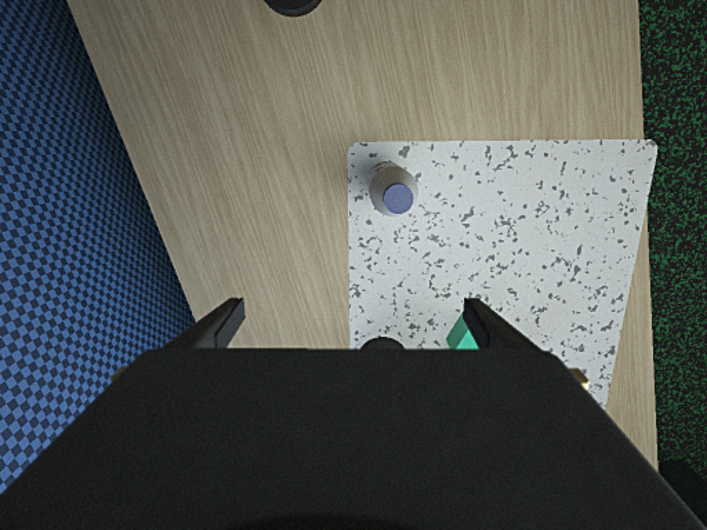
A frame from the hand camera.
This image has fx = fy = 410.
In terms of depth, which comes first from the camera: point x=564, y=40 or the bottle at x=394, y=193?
bottle at x=394, y=193
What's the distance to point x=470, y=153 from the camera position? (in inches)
22.3
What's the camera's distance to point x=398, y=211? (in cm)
41.8
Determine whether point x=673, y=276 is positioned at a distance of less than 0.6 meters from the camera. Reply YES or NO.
NO
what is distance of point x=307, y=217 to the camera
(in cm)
59.4
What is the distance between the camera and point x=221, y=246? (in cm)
60.8
